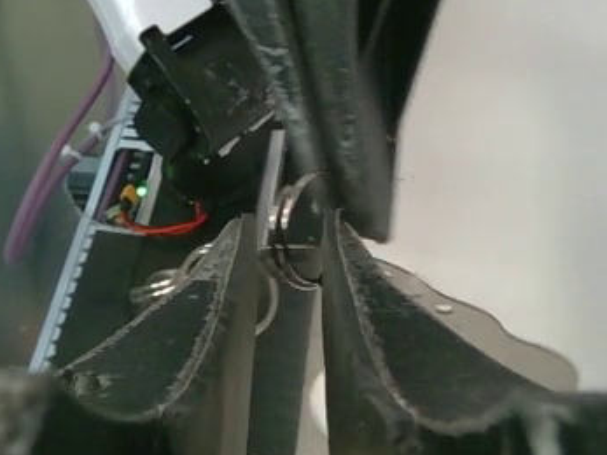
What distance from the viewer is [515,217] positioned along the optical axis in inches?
20.46

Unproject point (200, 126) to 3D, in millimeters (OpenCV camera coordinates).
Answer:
(-57, -55, 410)

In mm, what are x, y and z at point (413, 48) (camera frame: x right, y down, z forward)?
(26, -42, 176)

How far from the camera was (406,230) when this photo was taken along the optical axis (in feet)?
1.691

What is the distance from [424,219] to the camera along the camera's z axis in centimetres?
52.0

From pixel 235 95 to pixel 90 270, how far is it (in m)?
0.164

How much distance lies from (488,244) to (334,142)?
1.236 ft

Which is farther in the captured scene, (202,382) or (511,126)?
(511,126)

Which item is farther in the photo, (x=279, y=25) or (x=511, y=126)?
(x=511, y=126)

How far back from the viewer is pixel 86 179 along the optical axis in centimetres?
53.4

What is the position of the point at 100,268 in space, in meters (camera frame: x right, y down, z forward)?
(-0.132, 0.026, 0.493)

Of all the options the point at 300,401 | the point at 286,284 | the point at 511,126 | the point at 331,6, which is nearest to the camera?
the point at 331,6

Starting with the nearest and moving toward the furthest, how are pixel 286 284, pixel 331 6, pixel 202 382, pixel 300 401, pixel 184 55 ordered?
pixel 202 382
pixel 331 6
pixel 184 55
pixel 300 401
pixel 286 284

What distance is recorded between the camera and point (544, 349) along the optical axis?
1.539 ft

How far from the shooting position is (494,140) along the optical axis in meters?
0.556

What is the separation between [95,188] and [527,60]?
352mm

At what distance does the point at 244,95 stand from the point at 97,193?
16.7 cm

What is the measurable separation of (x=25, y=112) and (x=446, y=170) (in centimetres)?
31.9

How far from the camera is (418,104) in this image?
0.574m

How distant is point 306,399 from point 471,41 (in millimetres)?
328

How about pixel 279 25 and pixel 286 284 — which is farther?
pixel 286 284

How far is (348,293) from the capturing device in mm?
106

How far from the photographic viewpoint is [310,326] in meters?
0.485
